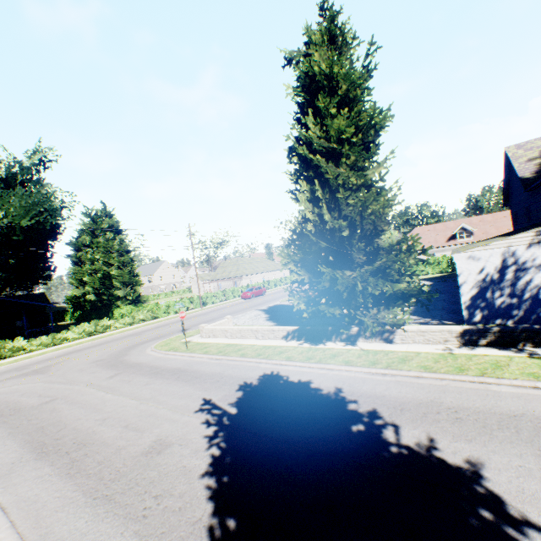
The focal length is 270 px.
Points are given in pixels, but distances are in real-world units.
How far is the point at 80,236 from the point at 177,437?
5555 cm

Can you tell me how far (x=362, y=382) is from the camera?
29.3 feet

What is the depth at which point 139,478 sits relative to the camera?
237 inches

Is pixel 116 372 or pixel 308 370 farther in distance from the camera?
pixel 116 372

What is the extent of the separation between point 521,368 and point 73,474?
12.5 metres

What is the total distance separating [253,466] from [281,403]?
258 cm

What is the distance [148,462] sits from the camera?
21.3 ft

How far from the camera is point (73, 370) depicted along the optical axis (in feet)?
51.4

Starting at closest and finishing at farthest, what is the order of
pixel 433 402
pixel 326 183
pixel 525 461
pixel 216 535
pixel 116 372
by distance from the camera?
pixel 216 535, pixel 525 461, pixel 433 402, pixel 326 183, pixel 116 372

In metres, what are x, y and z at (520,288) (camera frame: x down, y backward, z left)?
(0.81, -12.04, -11.12)

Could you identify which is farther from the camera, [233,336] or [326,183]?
[233,336]

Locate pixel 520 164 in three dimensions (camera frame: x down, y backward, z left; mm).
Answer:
(-8120, -20703, -19118)

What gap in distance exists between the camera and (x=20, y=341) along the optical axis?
23234 millimetres

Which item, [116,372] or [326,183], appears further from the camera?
[116,372]

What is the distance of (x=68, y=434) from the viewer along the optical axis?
8.40 m

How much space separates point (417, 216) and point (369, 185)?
57533 mm

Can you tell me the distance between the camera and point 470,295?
13.1 metres

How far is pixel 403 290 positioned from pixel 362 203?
174 inches

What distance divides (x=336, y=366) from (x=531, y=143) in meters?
25.9

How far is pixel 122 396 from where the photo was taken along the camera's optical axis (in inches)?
427

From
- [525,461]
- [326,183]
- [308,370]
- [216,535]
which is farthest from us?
[326,183]

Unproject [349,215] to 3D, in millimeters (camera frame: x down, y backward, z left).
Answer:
(-2640, -12898, -3769)

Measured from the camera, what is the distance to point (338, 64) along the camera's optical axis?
1302 centimetres
